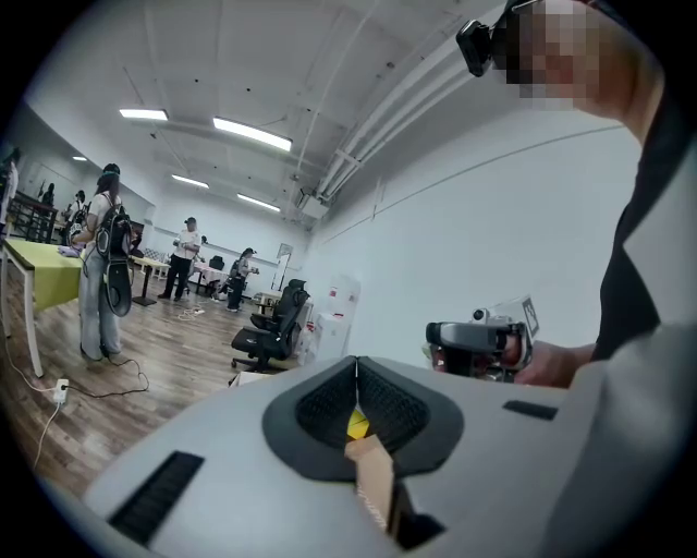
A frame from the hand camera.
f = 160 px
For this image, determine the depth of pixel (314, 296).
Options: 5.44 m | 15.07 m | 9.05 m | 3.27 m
3.27 m
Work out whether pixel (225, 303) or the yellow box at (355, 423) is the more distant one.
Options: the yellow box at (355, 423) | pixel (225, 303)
pixel (225, 303)
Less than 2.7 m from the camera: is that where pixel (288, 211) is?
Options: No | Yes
No
